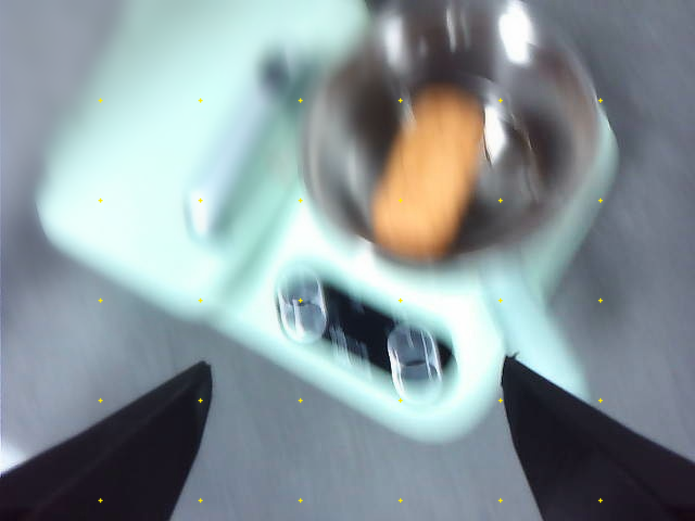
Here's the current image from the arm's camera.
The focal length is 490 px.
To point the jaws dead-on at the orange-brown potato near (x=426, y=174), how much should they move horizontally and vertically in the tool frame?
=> 1.4 in right; 0.8 in up
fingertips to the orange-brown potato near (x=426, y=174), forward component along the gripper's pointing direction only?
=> 5.9 in
